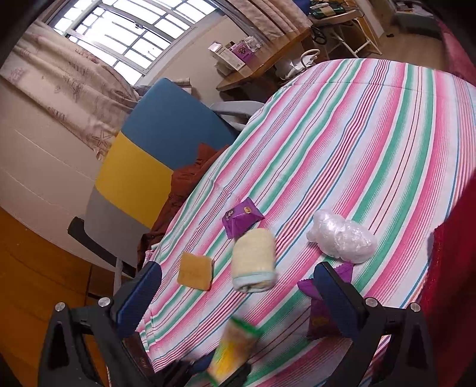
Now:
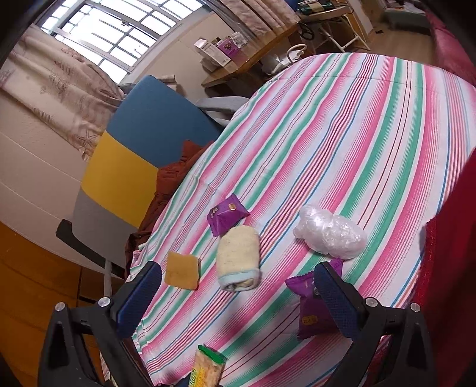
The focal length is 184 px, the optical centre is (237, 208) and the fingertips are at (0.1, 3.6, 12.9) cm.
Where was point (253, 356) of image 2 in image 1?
[262, 356]
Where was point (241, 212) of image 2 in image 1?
[256, 215]
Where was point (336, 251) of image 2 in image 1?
[347, 255]
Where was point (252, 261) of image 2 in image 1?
[267, 263]
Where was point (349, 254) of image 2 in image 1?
[359, 258]
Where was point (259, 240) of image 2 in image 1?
[274, 243]
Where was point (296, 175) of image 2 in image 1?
[310, 180]
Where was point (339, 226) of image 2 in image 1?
[350, 231]
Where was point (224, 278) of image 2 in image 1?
[240, 279]
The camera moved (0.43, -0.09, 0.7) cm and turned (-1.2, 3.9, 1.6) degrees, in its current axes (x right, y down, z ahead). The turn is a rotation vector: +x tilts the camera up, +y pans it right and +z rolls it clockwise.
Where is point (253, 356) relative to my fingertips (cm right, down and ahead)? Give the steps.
Match in image 1: (262, 356)
Lens distortion: too large to triangulate
Estimated depth ≈ 16.5 cm
Right of the camera ≈ 2.0 cm
Down from the camera ≈ 17.5 cm
From the fingertips = (right, down, depth) − fingertips = (2.0, 17.5, 16.5) − (0.1, 3.6, 12.9) = (1.9, 13.9, 3.6) cm
Is that point where the fingertips would close? no
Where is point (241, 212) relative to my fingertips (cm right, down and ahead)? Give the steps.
Match in image 1: (256, 215)
Lens distortion: small
Corrected for the turn = (256, 215) rotated by (1.2, -3.9, -1.6) degrees = (244, 211)
Disparity in x = 244 − 241 = 3 px, too small to triangulate
Estimated depth ≈ 26.6 cm
Right of the camera = (x − centre x) × depth / focal length = (241 − 237) × 26.6 / 184 = 0.6 cm
Down from the camera = (y − centre y) × depth / focal length = (212 − 208) × 26.6 / 184 = 0.6 cm
From the fingertips = (right, down, depth) − fingertips = (0.6, 0.6, 26.6) − (0.1, 3.6, 12.9) = (0.5, -3.0, 13.7) cm
Is that point where the fingertips would close? no
